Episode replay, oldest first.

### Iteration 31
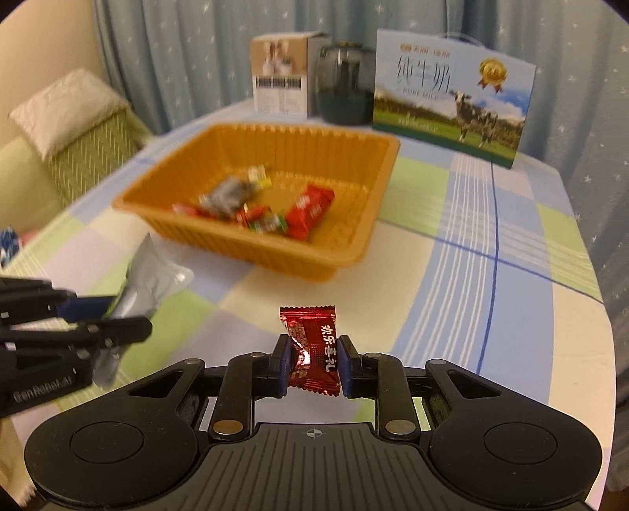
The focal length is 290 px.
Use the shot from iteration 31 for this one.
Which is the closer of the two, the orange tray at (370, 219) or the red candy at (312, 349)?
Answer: red candy

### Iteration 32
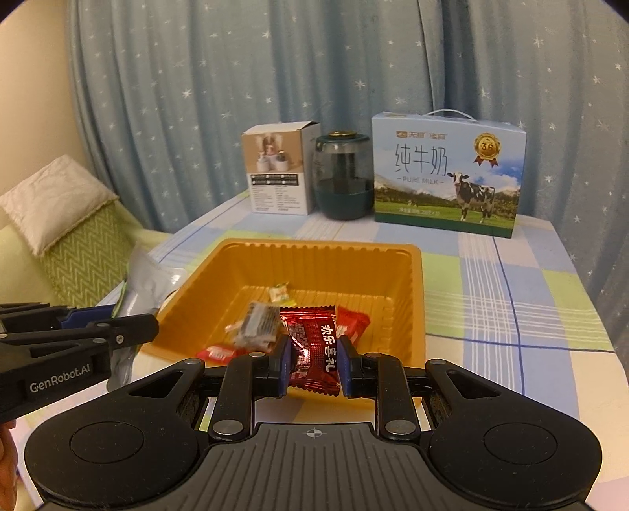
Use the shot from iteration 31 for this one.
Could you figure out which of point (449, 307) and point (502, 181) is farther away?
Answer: point (502, 181)
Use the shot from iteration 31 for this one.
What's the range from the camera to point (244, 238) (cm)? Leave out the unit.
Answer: 20.9

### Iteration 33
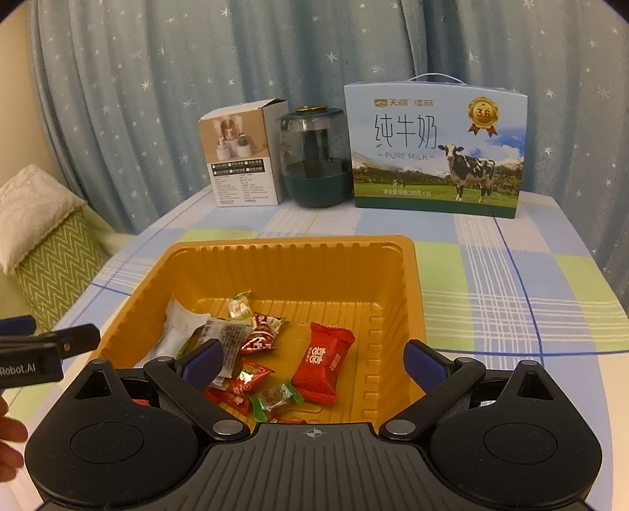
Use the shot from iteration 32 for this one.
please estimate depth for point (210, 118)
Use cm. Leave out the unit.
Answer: 79.8
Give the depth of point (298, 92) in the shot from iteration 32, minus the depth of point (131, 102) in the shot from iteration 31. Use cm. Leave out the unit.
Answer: -37.5
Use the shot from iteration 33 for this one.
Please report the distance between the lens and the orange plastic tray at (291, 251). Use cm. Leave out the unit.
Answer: 28.5
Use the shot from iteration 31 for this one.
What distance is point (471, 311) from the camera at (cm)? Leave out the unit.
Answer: 23.1
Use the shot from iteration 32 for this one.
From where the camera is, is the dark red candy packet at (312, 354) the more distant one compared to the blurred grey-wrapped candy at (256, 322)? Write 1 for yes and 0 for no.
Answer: 0
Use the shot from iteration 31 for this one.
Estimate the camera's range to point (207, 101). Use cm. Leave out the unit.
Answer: 90.5
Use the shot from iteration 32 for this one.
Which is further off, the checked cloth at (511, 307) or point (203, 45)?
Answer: point (203, 45)
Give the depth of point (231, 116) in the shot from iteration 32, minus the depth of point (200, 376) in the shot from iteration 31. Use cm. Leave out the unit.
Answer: 68.8
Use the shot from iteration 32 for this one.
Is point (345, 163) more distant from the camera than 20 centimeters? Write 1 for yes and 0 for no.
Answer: 1
